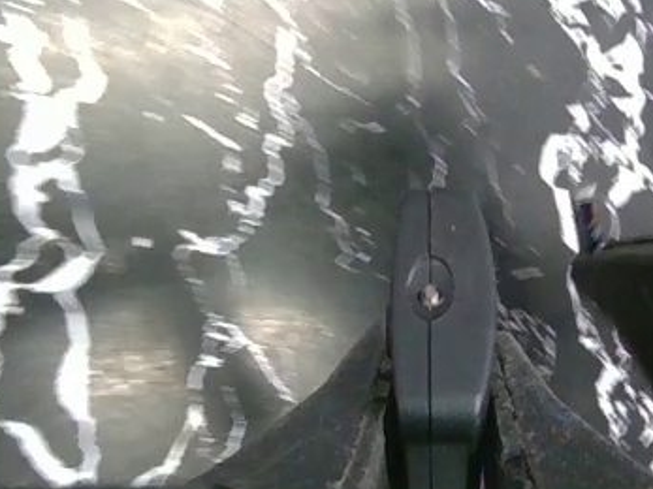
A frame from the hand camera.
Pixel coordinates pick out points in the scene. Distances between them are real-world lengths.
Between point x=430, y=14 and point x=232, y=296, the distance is 12cm.
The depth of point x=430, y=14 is 29cm.
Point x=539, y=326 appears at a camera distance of 32cm.
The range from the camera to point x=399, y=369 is 10cm.
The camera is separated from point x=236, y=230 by 28cm.
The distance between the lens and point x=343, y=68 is 28cm.
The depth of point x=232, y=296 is 28cm.
